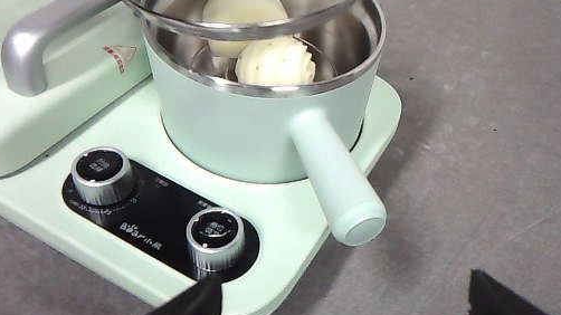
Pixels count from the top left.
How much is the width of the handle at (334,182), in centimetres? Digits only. 2.8
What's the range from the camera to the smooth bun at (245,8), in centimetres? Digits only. 35.5
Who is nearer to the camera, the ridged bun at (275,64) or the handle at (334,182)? handle
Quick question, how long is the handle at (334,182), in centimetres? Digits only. 8.7
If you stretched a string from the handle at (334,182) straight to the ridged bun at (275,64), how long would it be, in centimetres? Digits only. 10.5
